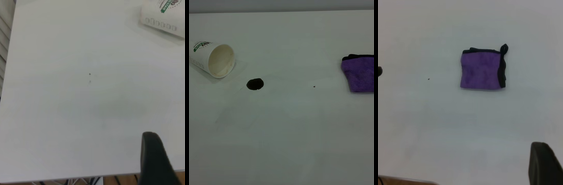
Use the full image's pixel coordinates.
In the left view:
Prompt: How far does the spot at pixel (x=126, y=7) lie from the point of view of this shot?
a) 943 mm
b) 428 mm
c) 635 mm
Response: c

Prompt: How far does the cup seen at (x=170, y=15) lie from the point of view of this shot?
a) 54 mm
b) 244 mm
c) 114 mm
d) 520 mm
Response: d

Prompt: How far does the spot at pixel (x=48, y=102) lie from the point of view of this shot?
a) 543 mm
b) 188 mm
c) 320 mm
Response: a

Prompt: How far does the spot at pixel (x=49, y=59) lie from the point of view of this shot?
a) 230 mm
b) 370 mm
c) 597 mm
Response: c

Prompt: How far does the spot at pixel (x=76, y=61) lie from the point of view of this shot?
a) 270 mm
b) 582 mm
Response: b

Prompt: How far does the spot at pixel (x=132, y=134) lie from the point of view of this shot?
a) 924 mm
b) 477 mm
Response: b

